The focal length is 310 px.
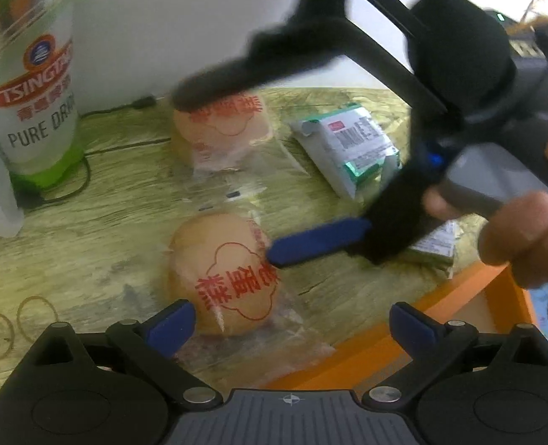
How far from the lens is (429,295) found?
9.84 inches

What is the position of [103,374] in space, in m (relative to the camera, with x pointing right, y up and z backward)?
(-0.043, -0.037, -0.063)

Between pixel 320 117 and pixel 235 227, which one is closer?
pixel 235 227

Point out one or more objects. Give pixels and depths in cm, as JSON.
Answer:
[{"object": "green tabletop", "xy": [103, 190], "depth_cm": 19.4}, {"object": "orange bin", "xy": [472, 290], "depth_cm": 21.6}]

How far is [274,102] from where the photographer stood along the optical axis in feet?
0.942

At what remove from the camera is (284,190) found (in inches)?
9.83

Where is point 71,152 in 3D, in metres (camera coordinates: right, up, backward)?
(-0.130, 0.045, -0.167)

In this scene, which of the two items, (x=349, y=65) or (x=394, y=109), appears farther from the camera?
(x=394, y=109)

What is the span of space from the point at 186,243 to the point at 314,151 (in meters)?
0.144

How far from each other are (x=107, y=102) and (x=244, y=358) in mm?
214

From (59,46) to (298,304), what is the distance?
0.213 meters

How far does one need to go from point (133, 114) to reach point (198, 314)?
6.64 inches

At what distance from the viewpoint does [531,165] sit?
93 millimetres

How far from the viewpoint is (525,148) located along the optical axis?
0.095m

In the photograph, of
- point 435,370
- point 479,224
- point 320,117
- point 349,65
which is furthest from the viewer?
point 479,224

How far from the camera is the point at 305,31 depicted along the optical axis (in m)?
0.079

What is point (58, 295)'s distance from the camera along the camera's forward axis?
15.7 cm

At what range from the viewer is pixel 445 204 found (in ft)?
0.355
